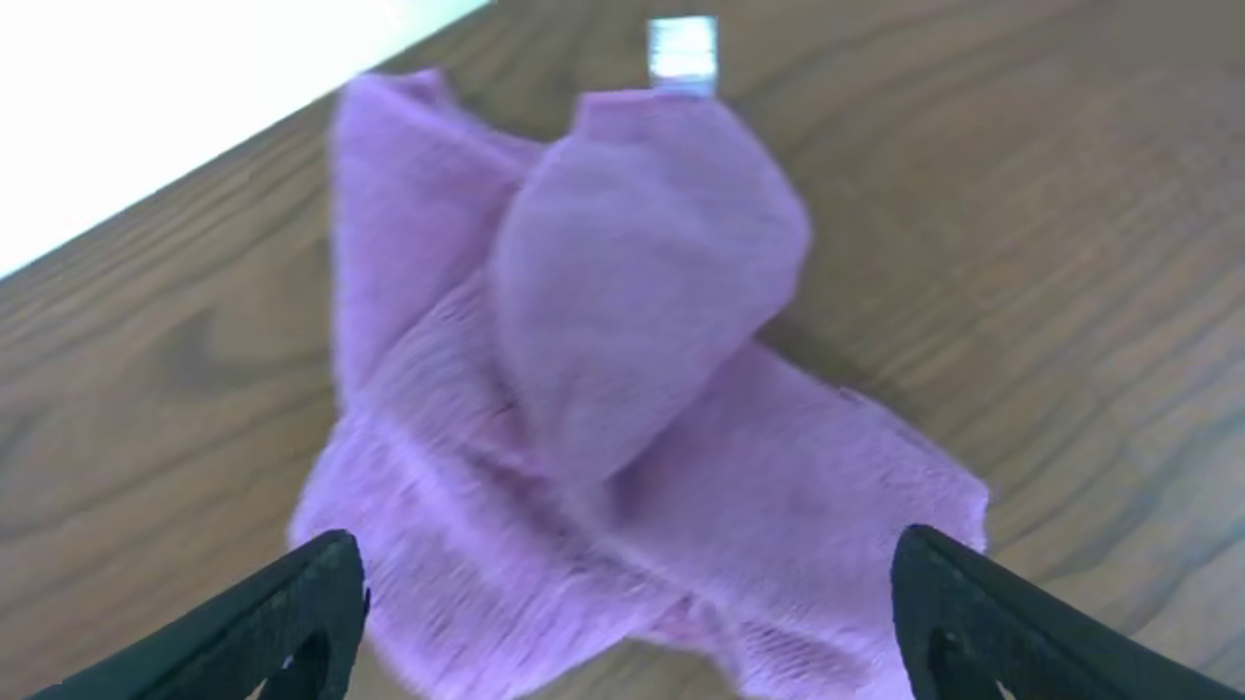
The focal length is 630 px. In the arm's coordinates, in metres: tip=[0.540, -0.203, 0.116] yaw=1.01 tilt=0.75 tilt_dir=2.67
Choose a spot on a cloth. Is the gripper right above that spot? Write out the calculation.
Cloth: pixel (604, 485)
Where the gripper would land: (640, 569)
Gap right in the image ~ -0.008 m
Gap up in the image ~ 0.021 m
Image right, in the arm's axes = (cos(yaw), sin(yaw)) = (cos(1.01), sin(1.01)) = (0.532, 0.847)
Image up, in the arm's axes = (-sin(yaw), cos(yaw)) = (-0.847, 0.532)
Move = gap right * image right + gap up * image up = -0.008 * (0.532, 0.847) + 0.021 * (-0.847, 0.532) = (-0.022, 0.004) m
New position = tip + move = (0.540, -0.203) + (-0.022, 0.004) = (0.518, -0.199) m
Length of the move = sqrt((-0.022)**2 + 0.004**2) = 0.022 m
Lined up (within 0.02 m)? 0.022 >= 0.02, so no
